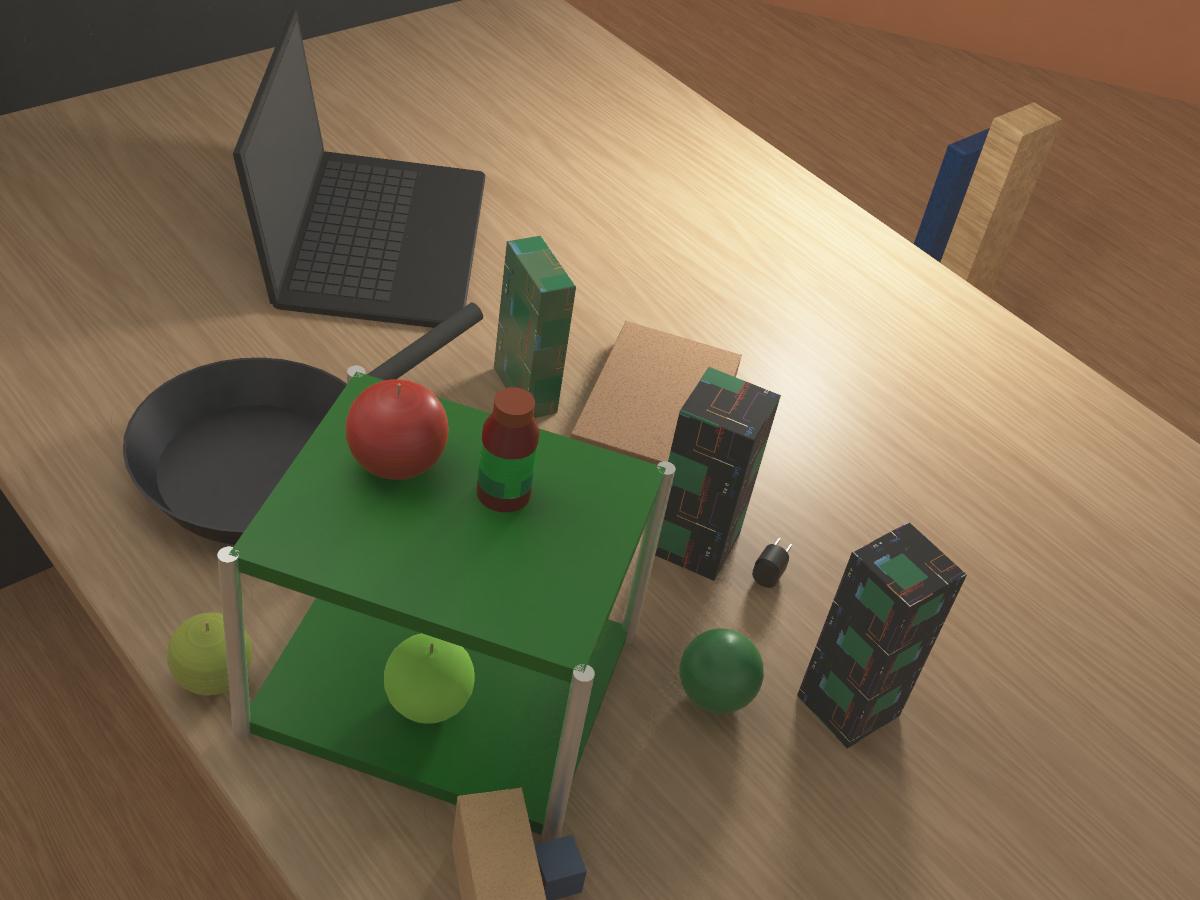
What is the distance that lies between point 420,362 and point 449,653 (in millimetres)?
407

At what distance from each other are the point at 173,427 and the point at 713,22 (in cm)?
294.5

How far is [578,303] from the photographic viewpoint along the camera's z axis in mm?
1632

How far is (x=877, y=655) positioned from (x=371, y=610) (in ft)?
1.378

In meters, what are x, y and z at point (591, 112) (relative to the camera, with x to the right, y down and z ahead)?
(-0.012, -0.467, 1.942)

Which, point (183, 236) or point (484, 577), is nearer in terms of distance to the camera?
point (484, 577)

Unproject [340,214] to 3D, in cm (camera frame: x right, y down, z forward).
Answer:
(-31.0, -28.1, 167.4)

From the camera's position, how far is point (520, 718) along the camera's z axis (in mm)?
1189

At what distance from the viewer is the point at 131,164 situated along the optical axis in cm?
171.3

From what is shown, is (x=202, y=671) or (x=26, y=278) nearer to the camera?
(x=202, y=671)

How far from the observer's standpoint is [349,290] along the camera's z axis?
1.573 metres

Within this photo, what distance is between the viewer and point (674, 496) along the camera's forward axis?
4.274 feet

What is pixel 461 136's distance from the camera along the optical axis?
185.5 centimetres

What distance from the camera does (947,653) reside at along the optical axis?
1324 millimetres

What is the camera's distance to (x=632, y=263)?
170.2 centimetres

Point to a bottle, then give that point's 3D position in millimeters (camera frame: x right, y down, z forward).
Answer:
(508, 452), at (-67, 2, 1032)

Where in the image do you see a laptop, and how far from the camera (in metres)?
[349, 212], 1.679 metres

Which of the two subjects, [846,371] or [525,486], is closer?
[525,486]

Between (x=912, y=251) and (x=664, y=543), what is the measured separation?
2.174 ft
